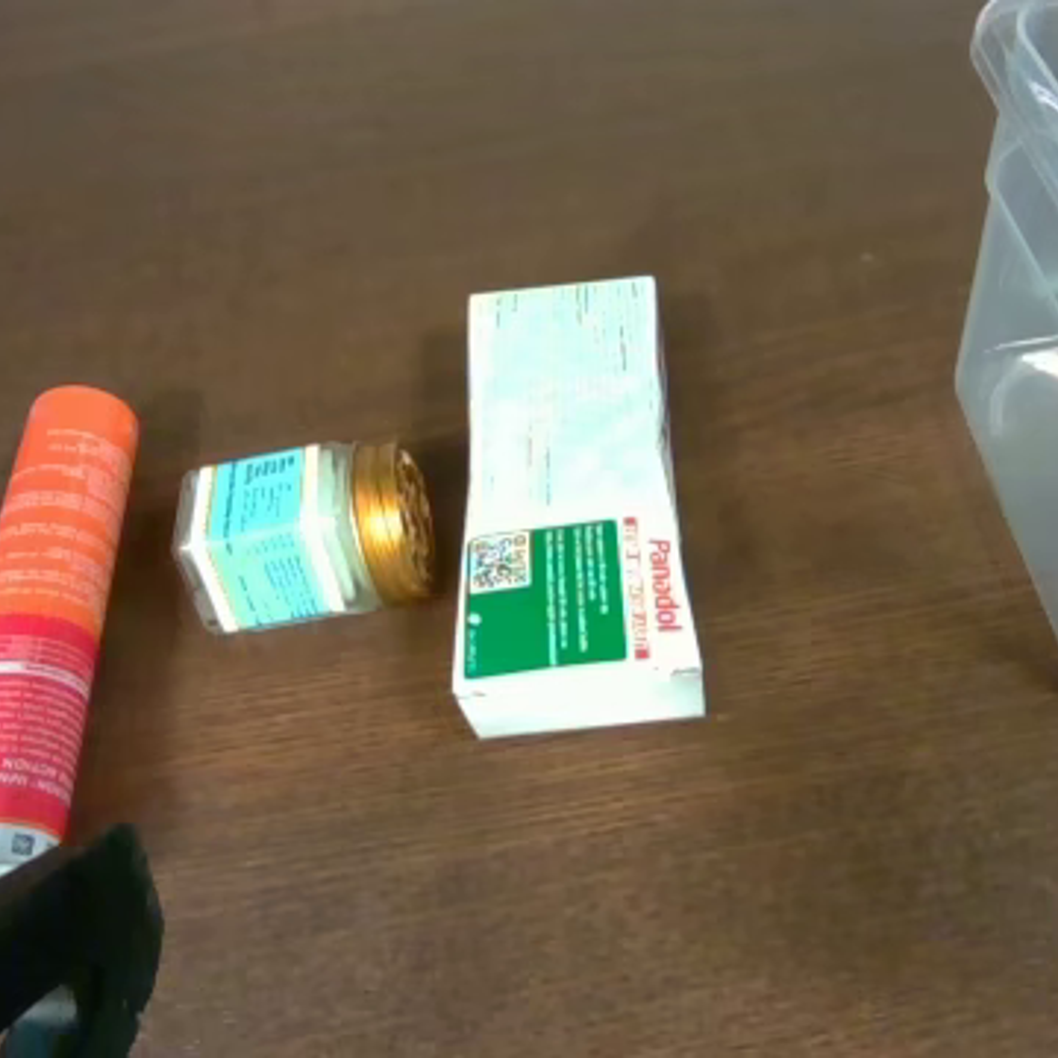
### Which side of the image would the white-and-green carton @ (x=574, y=645) move toward on its way to the small jar, the left or the right?
left

### Quick check: is the white-and-green carton @ (x=574, y=645) more than 10 cm wide? Answer yes or no.
no

